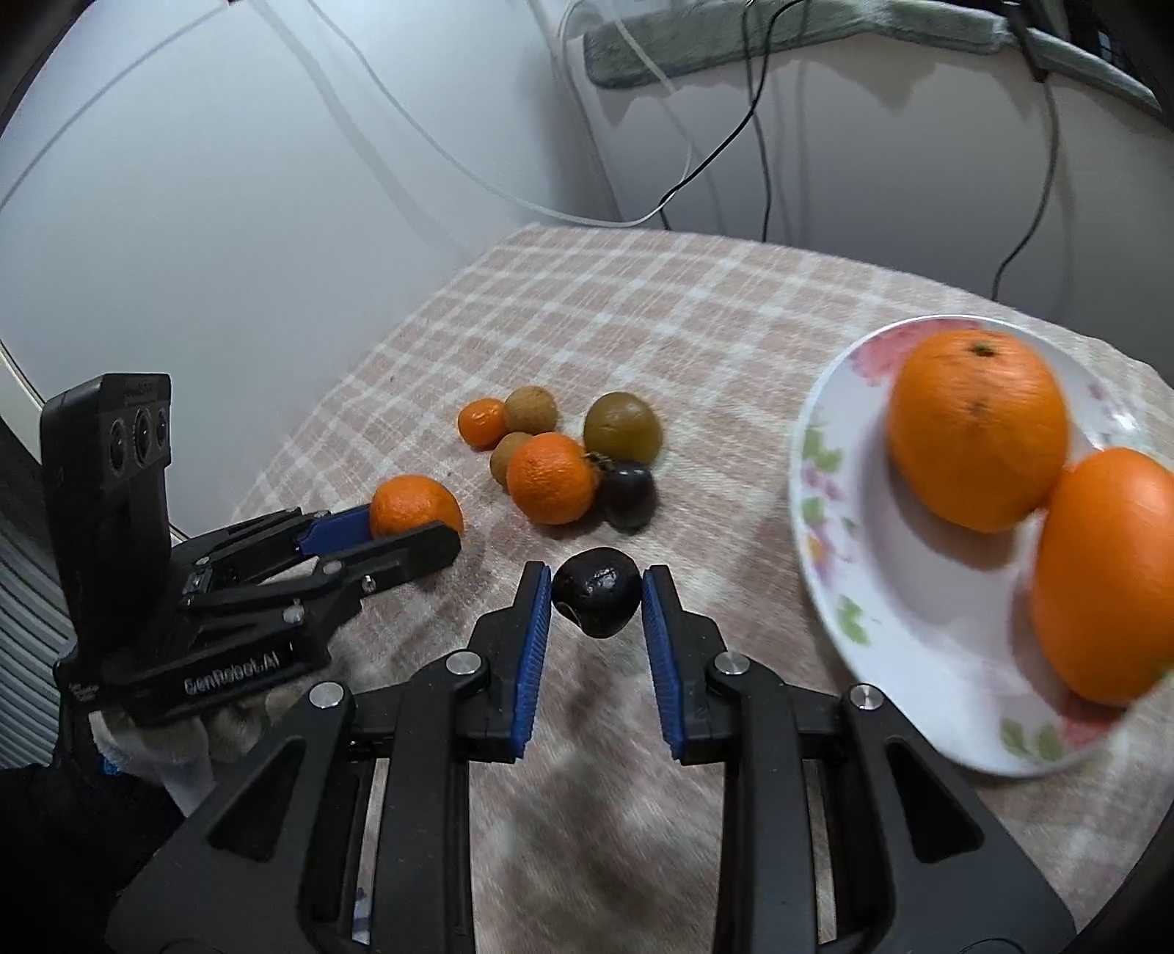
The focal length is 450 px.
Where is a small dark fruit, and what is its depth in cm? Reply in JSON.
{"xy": [596, 584], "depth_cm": 11.6}
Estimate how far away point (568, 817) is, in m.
0.112
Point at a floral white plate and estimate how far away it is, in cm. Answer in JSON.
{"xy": [919, 601], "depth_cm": 11.4}
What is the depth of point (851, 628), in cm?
9.9
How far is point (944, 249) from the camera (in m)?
0.287
